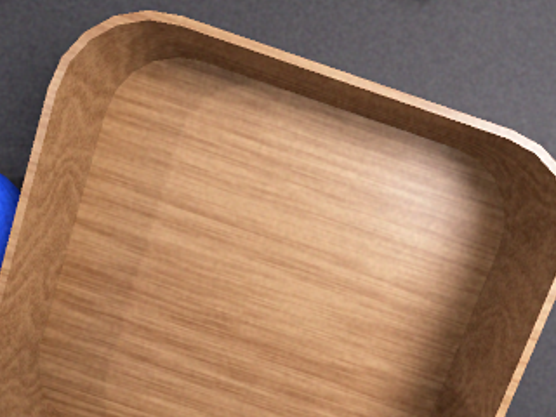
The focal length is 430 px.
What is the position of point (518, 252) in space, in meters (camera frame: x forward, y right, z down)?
(0.244, 0.134, 0.025)

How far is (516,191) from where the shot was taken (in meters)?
0.245

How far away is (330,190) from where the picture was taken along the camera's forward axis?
263 millimetres

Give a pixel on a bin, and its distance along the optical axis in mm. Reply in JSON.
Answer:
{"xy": [264, 291], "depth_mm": 267}

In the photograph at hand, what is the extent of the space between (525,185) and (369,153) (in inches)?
3.32

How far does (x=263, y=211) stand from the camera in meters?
0.264

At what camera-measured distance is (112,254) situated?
265mm

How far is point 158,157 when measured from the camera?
0.860 feet

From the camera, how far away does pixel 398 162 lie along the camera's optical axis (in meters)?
0.263

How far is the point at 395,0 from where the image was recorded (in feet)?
0.855

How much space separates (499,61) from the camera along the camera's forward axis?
26.3 centimetres

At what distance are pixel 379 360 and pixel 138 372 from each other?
0.154 metres

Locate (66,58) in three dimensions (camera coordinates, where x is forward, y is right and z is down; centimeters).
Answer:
(20.2, -9.7, -6.8)
